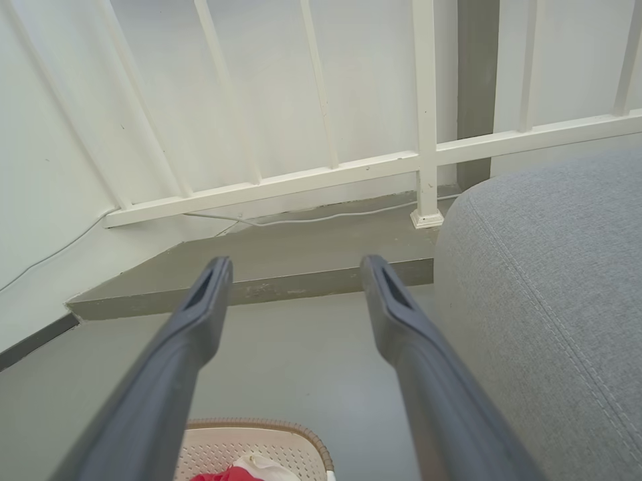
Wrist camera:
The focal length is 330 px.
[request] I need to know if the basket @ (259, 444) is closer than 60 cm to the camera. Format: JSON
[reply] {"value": true}
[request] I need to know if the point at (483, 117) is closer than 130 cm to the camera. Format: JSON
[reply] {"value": true}
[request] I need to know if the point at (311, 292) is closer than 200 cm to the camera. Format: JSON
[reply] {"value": true}
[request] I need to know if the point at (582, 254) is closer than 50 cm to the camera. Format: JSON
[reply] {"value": true}
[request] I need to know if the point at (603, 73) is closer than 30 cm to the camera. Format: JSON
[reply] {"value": false}
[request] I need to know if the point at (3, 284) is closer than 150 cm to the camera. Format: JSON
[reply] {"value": true}
